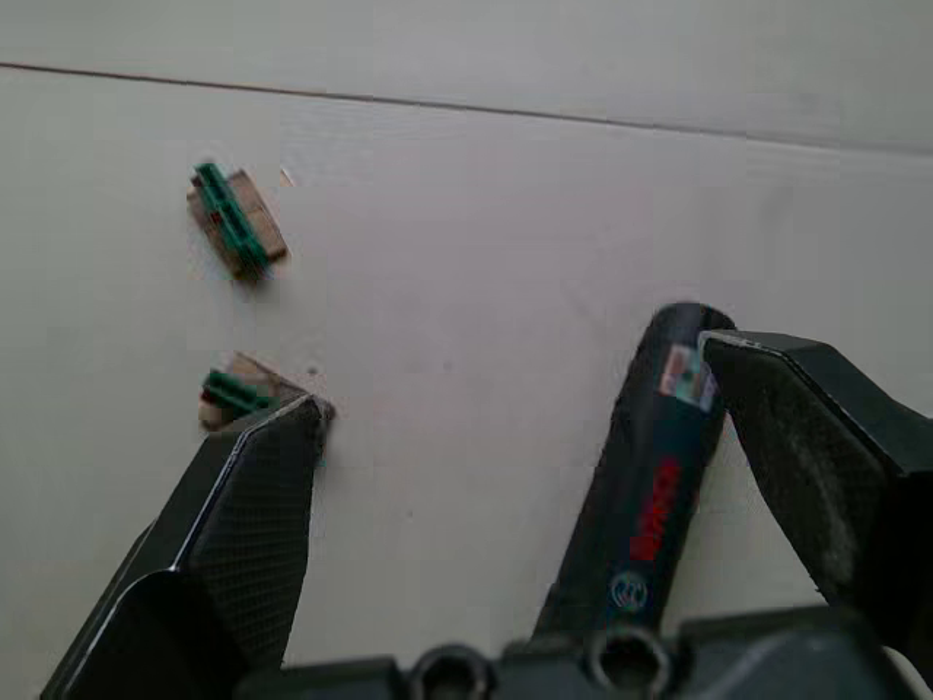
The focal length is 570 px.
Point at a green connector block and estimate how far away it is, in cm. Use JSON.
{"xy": [222, 207], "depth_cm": 22.3}
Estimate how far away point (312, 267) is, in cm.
23.3
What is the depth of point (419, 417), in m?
0.219
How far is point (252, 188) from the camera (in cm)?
23.6
